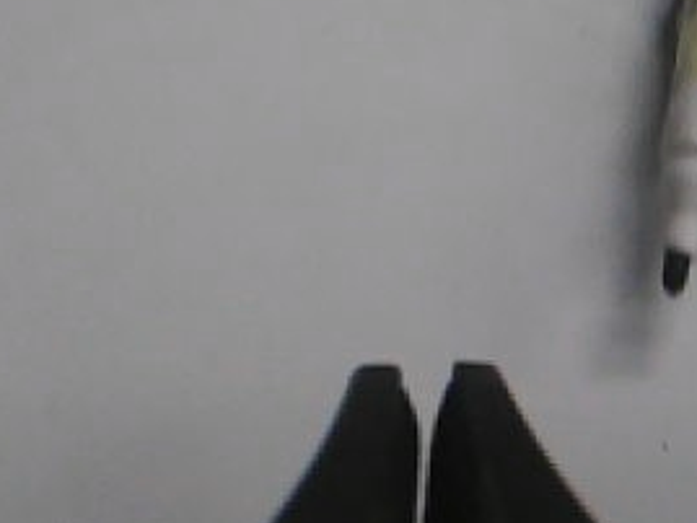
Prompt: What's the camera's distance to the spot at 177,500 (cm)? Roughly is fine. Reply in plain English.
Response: Along the camera's viewing axis, the spot at 177,500 is 26 centimetres out.

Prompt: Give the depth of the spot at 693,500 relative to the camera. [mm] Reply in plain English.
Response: Relative to the camera, the spot at 693,500 sits at a depth of 249 millimetres.

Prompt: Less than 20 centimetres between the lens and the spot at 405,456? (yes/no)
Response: yes

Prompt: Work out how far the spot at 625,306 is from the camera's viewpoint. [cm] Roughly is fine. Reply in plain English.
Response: The range from the camera to the spot at 625,306 is 26 centimetres.

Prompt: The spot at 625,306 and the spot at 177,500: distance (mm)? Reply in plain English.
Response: A string stretched from the spot at 625,306 to the spot at 177,500 would measure 95 millimetres.

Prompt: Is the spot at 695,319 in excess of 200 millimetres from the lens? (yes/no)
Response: yes

